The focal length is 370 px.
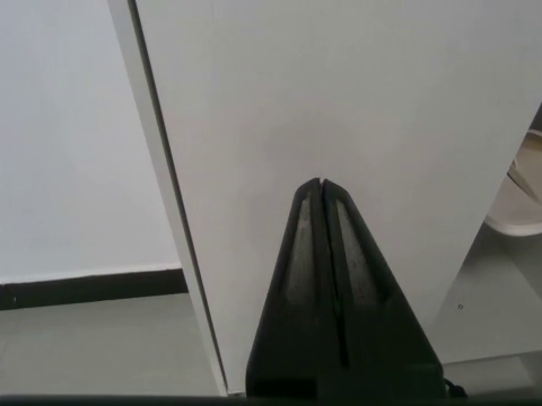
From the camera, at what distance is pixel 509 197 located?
1.296 feet

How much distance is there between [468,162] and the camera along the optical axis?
244 mm

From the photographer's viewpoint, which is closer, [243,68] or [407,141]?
[243,68]

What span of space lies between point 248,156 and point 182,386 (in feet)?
1.762

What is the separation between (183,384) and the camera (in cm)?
61.3

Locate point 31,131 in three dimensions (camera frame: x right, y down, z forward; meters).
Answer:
(-0.316, -0.094, 0.505)

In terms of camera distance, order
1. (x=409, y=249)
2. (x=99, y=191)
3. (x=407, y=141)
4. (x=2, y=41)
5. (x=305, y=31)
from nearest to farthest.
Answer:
1. (x=305, y=31)
2. (x=407, y=141)
3. (x=409, y=249)
4. (x=2, y=41)
5. (x=99, y=191)

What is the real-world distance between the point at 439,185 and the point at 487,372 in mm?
518

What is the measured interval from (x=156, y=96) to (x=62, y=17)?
33.3cm

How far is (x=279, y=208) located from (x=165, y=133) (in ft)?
0.269

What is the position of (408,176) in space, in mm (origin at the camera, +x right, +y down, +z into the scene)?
(92, -18, 242)

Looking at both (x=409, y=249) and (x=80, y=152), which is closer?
(x=409, y=249)

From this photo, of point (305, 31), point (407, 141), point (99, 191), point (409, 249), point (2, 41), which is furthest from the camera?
point (99, 191)

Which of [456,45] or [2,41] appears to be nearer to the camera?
[456,45]

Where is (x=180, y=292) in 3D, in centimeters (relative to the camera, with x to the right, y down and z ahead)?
(-17.5, 17.4, 72.5)

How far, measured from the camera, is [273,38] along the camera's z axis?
173 mm

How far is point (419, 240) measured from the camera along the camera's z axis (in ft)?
0.953

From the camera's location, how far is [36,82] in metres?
0.465

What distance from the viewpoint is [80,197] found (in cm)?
58.0

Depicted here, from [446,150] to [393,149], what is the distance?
0.039 metres

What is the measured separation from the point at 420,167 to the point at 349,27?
0.108 meters

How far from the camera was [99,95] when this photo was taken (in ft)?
1.577

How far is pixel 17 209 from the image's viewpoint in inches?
22.99
